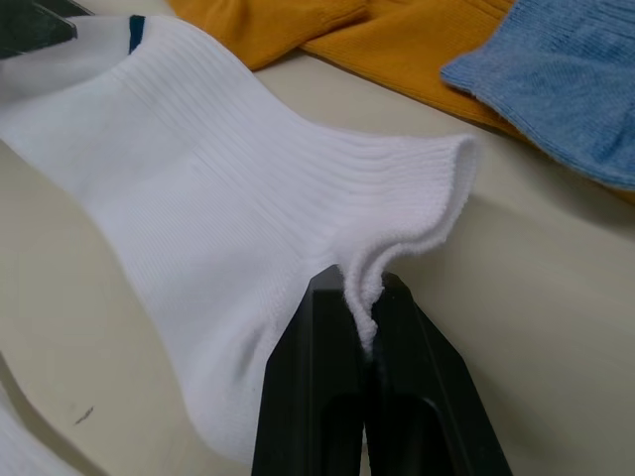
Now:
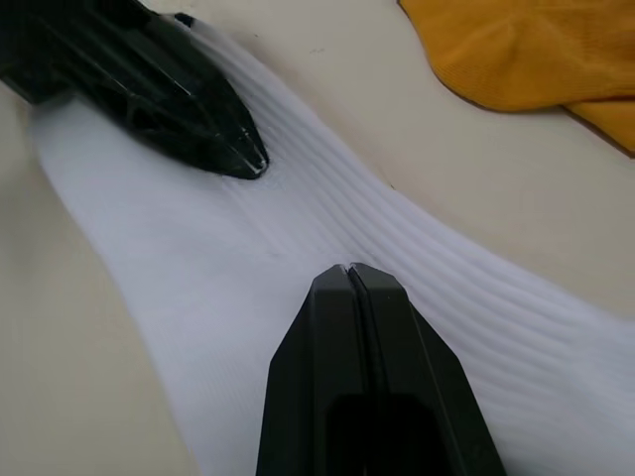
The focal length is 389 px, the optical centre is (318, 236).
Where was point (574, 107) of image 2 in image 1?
[305, 47]
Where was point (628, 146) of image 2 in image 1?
[351, 65]
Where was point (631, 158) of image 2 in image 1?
[357, 74]
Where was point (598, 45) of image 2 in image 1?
out of view
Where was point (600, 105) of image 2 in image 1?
[323, 38]
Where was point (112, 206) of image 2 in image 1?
out of view
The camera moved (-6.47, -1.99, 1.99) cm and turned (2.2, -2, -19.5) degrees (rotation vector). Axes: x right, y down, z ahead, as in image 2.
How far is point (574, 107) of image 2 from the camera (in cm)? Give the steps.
Same point in image 1: (305, 47)
Lens distortion: small
With the camera's turn undone = (305, 47) rotated by (-2.2, 2, 19.5) degrees = (379, 73)
Shift in x = 379 − 574 = -195 px
Pixels from centre = 379 − 318 = 61 px
Depth = (focal length × move right − pixels from centre × move ahead) / shift = (389 × (-6.47) − 61 × 1.99) / (-195) = (-2516.83 − 121.39) / (-195) = -2638.22 / (-195) = 13.5 cm
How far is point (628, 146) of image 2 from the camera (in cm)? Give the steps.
Same point in image 1: (351, 65)
Lens distortion: too large to triangulate
Depth by eye ≈ 12.5 cm
